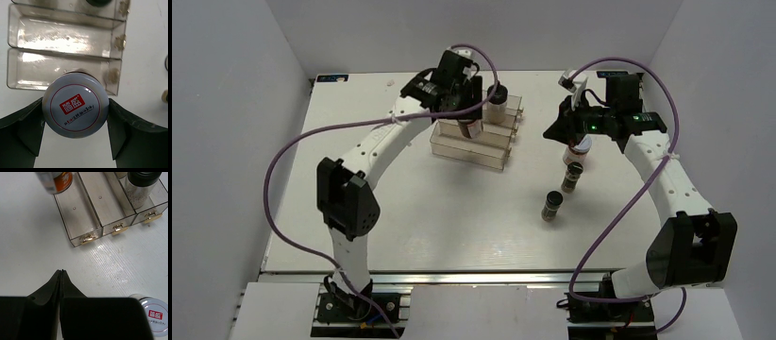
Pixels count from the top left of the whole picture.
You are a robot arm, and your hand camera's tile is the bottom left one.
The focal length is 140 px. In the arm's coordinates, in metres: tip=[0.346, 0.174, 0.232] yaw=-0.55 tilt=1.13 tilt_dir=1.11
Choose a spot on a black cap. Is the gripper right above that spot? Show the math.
Black cap: pixel (140, 184)
Where the gripper would land: (80, 283)
Gap right in the picture ≈ 0.136 m
Gap up in the picture ≈ 0.191 m
Picture right, in the arm's axes = (cos(yaw), sin(yaw)) = (cos(-0.55), sin(-0.55)) = (0.853, -0.523)
Picture up, in the arm's axes = (-sin(yaw), cos(yaw)) = (0.523, 0.853)
Move = gap right × picture right + gap up × picture up = 0.136 × (0.853, -0.523) + 0.191 × (0.523, 0.853) = (0.216, 0.092) m
Target = tip + move = (0.346, 0.174) + (0.216, 0.092) = (0.562, 0.266) m
Length of the move = √(0.216² + 0.092²) = 0.235 m
Lined up (within 0.02 m)? 0.235 ≥ 0.02, so no
